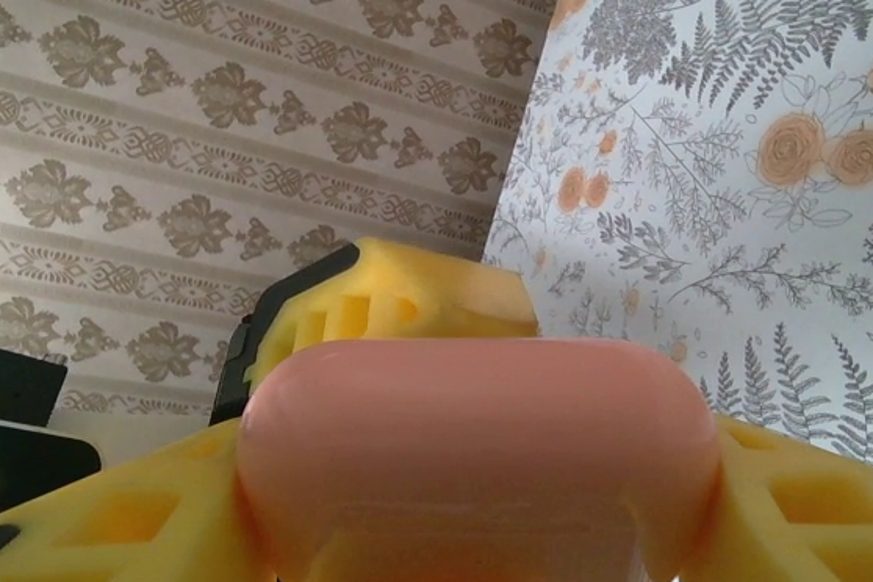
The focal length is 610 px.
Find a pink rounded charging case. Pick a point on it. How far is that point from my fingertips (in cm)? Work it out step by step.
Where the fingertips would meet: pixel (473, 449), depth ≈ 9.3 cm
Pink rounded charging case: pixel (410, 467), depth ≈ 6.5 cm
Ahead = object depth - fingertip depth = 6.5 - 9.3 = -2.8 cm
Right of the fingertips ≈ -0.7 cm
Down from the fingertips ≈ -0.9 cm
Distance = √(ahead² + right² + down²) = √((-2.8)² + (-0.7)² + (-0.9)²) = 3.0 cm
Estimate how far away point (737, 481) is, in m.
0.07
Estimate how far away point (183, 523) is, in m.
0.06
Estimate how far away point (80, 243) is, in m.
0.60
